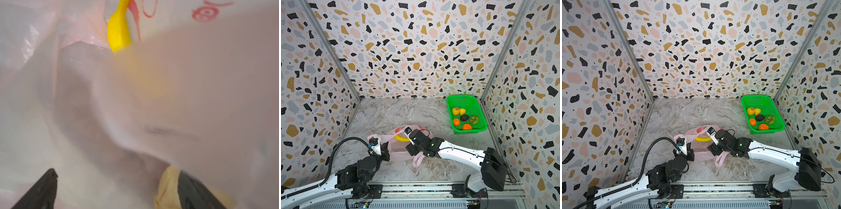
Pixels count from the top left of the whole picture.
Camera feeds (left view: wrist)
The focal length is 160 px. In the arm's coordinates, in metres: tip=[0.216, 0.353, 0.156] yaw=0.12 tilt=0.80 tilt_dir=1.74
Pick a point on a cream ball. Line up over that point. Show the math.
Cream ball: pixel (168, 188)
Where the gripper would land: (122, 157)
Error right in the image ≈ 0.052 m
Error up in the image ≈ -0.028 m
Image right, in the arm's axes = (cos(yaw), sin(yaw)) = (cos(0.12), sin(0.12)) = (0.993, 0.120)
Image up, in the arm's axes = (-sin(yaw), cos(yaw)) = (-0.120, 0.993)
Move = error right × image right + error up × image up = 0.052 × (0.993, 0.120) + (-0.028) × (-0.120, 0.993) = (0.055, -0.022) m
New position = tip + move = (0.216, 0.353) + (0.055, -0.022) = (0.271, 0.331) m
Distance to move = √(0.055² + (-0.022)²) = 0.059 m
Lined up before the move (within 0.02 m)? 0.059 ≥ 0.02, so no
